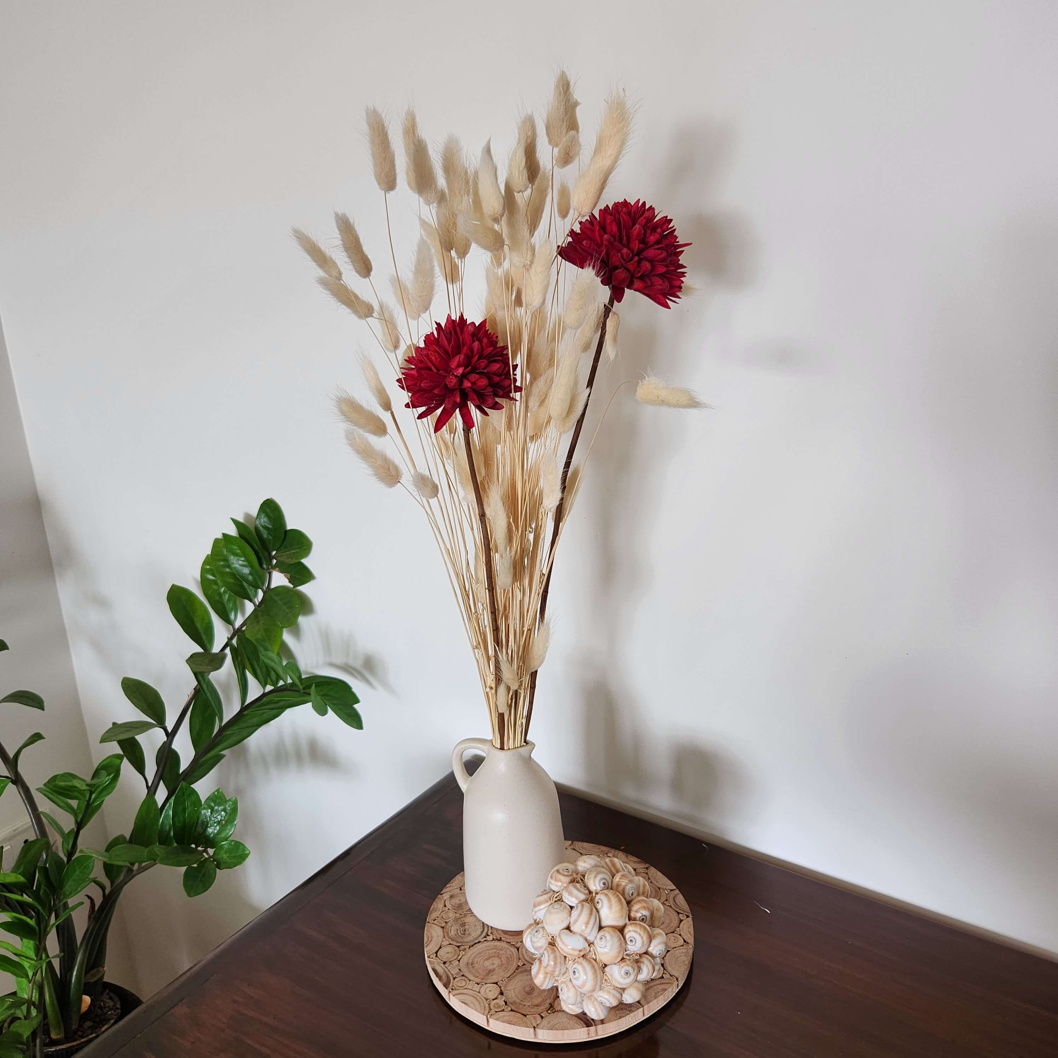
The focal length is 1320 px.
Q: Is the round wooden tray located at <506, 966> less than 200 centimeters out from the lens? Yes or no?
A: yes
